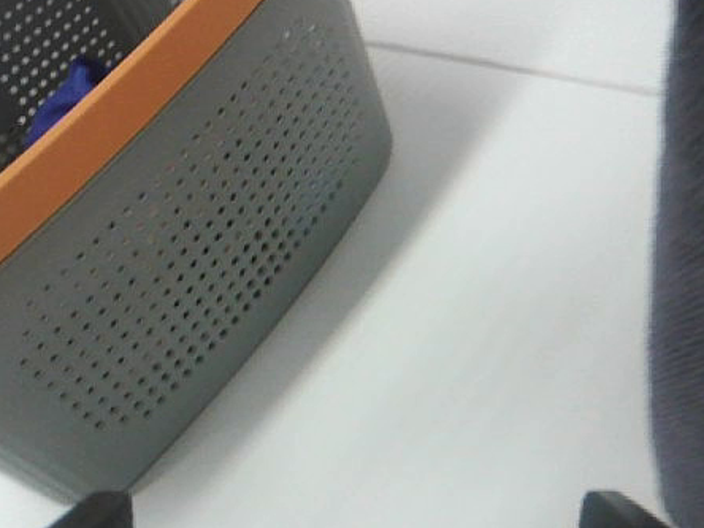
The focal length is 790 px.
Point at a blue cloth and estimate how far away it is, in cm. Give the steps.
Position in the image: (86, 72)
Edges: (30, 127), (96, 61)
Apparent size = √((96 - 30)² + (127 - 61)²) = 93 px
Actual size ≈ 6.5 cm
Distance from the camera = focal length · actual size / apparent size = 790 · 6.5 / 93 = 55.2 cm
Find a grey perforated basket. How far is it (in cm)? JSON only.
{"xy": [86, 333], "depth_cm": 38.2}
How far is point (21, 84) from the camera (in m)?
0.569
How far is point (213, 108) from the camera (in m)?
0.385
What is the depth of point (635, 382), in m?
0.402
